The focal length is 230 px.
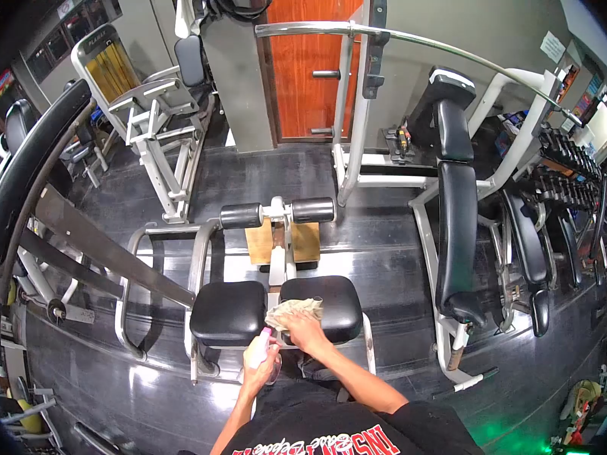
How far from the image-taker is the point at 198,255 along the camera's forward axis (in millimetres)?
1310

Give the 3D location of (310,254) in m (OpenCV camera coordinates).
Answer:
(0.041, 0.163, 1.399)

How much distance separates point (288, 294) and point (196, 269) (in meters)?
0.84

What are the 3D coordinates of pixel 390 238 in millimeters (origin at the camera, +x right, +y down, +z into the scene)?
(610, 74, 1565)

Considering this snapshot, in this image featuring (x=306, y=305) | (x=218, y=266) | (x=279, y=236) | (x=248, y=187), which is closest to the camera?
(x=306, y=305)

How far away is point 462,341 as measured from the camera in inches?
38.63

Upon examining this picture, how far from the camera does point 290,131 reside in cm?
181.0

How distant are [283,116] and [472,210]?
1.47 metres

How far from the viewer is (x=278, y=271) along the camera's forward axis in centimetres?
92.4

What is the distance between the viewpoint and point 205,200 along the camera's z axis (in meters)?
1.73

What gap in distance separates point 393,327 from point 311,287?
35.46 inches

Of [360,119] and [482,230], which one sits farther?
[482,230]

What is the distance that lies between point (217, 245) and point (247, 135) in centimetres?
88.8

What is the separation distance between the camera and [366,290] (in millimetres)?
1408

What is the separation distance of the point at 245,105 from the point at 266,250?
3.400 feet

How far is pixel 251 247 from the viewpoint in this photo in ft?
4.54

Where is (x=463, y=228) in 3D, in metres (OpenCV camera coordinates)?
(0.868, 0.000, 1.051)

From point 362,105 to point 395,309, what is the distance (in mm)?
1188

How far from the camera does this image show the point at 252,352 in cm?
41.2

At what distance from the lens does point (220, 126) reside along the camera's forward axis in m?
2.04

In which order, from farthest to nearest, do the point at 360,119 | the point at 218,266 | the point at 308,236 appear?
the point at 218,266
the point at 308,236
the point at 360,119

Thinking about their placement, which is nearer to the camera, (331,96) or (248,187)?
(331,96)
